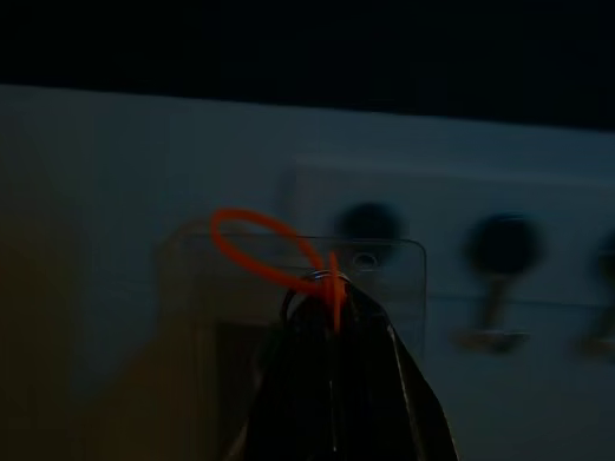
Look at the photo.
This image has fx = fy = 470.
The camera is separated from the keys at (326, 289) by 10 cm.
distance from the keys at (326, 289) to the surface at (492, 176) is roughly 8 cm
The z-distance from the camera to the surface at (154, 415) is 14 cm.
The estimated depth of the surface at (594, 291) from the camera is 15 cm.
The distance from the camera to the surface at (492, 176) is 15 cm.
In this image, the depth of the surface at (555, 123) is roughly 15 cm.
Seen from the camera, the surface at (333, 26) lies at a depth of 15 cm.
